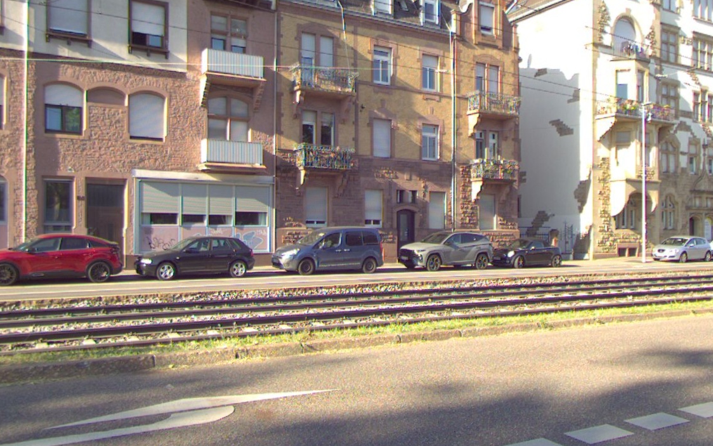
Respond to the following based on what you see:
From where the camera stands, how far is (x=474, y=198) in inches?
1324

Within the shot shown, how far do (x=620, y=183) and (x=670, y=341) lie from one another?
107 feet

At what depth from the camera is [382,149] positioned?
1226 inches

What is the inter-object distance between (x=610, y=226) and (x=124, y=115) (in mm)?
29215

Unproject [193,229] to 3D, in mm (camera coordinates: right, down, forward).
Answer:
(-6836, 275, 26070)

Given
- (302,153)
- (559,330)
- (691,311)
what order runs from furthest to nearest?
(302,153) → (691,311) → (559,330)

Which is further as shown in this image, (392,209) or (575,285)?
(392,209)

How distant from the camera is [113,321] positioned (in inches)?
413

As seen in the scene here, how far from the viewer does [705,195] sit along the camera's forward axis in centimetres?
4519

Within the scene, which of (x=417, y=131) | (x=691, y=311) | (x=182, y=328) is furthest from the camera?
(x=417, y=131)

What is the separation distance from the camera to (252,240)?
27.4 metres

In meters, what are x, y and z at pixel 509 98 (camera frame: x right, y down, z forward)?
(8.43, -6.66, 34.74)

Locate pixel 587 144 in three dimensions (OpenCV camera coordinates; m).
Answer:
(14.05, -4.55, 38.16)

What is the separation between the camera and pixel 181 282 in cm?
1760

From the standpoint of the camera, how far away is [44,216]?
23426 millimetres

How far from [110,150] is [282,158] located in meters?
7.26

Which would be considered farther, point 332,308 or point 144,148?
point 144,148

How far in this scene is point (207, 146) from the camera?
25671mm

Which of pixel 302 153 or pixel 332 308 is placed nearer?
pixel 332 308

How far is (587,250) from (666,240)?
14.3 feet

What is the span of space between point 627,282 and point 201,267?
45.0ft

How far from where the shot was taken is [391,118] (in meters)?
31.2

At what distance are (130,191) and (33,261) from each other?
629cm
